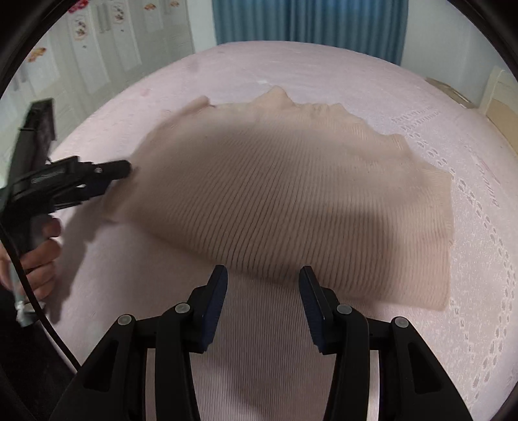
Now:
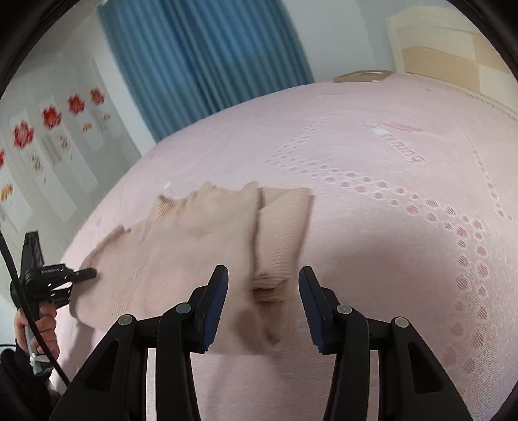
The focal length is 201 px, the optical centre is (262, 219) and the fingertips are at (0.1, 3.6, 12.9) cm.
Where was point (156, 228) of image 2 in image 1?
[279, 119]
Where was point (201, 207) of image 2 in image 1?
[346, 126]
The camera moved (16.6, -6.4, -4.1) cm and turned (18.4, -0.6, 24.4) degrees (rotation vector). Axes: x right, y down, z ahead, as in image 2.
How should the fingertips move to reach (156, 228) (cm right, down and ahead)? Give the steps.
In image 1: (279, 119)
Lens distortion: too large to triangulate
Depth by eye ≈ 31.0 cm
Right of the camera ≈ -18.3 cm
Down from the camera ≈ 1.5 cm
From the fingertips = (right, down, depth) - fingertips = (-18.3, 1.5, 31.0) - (0.1, 3.6, 12.9) = (-18.4, -2.1, 18.1) cm
Between the fingers? no
